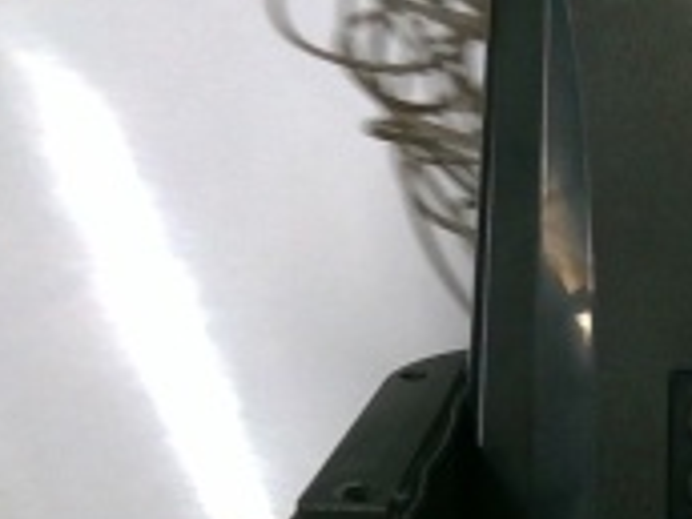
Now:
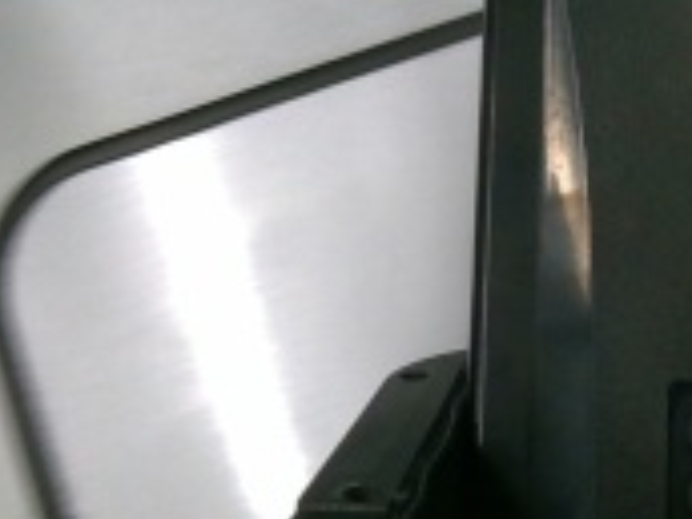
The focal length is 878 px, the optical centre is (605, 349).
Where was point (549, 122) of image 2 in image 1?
moved
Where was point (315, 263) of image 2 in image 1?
out of view
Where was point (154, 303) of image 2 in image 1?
out of view
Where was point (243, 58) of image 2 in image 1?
out of view
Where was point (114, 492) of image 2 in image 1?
out of view
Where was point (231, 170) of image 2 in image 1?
out of view
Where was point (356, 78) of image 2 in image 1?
out of view
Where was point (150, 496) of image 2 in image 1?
out of view
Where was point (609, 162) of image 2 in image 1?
moved
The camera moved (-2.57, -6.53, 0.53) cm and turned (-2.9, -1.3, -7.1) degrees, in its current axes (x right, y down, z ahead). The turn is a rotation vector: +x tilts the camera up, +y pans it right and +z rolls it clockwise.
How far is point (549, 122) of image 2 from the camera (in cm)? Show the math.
In image 1: it moved, so can't triangulate
Depth ≈ 8.0 cm
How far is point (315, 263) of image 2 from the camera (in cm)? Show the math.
In image 1: out of view, so can't triangulate
Depth ≈ 11.6 cm
